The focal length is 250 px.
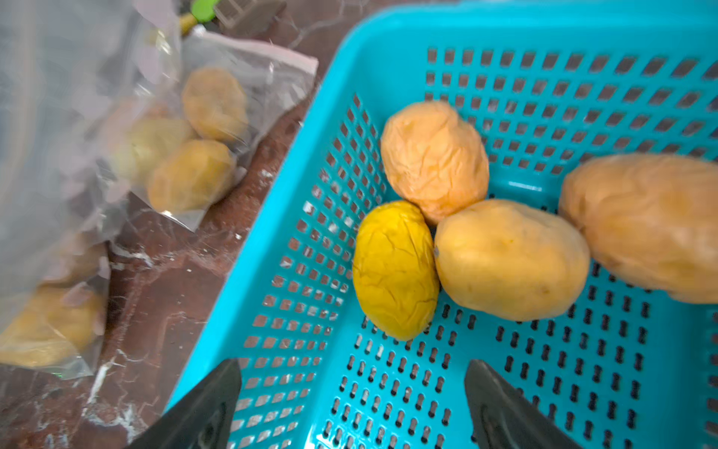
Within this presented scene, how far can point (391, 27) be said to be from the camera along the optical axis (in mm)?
156

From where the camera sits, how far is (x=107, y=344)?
0.272 metres

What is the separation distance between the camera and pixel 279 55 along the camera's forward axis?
0.301m

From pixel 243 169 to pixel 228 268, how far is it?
106 millimetres

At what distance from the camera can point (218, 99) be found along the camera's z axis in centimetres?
27.1

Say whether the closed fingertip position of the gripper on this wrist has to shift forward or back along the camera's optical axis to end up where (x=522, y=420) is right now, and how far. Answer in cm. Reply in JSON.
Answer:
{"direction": "back", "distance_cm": 3.0}

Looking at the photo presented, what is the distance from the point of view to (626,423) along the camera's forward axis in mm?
144

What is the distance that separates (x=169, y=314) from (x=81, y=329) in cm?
7.4

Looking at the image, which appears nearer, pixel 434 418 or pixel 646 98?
pixel 646 98

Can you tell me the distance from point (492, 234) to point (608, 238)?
0.064m

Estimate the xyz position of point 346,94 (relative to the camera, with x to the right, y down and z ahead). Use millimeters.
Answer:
(-3, -76, 155)

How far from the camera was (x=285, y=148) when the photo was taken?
29.3cm

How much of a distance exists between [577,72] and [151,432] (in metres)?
0.224

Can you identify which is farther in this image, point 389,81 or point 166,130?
point 166,130

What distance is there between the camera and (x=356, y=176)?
0.602ft

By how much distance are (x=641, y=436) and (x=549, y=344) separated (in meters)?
0.054

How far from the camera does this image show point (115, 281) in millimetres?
298

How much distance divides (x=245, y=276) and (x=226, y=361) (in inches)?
1.75

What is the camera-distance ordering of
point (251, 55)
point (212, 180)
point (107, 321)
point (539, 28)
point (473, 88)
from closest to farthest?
point (539, 28), point (473, 88), point (212, 180), point (107, 321), point (251, 55)

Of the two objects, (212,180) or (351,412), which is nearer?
(351,412)

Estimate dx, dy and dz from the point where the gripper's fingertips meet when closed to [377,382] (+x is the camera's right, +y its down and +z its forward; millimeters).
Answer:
(19, 56, 90)

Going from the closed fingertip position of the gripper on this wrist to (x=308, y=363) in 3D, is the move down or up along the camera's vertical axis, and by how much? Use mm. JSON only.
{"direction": "down", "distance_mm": 40}

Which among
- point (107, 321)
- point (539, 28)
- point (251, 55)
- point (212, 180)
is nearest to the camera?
point (539, 28)

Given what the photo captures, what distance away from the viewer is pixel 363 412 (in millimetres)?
182

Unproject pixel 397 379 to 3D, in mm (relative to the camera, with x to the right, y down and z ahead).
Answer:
(34, 103, 183)

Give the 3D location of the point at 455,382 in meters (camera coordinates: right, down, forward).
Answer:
(0.072, 0.100, 0.173)

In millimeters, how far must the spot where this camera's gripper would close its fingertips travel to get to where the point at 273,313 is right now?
63
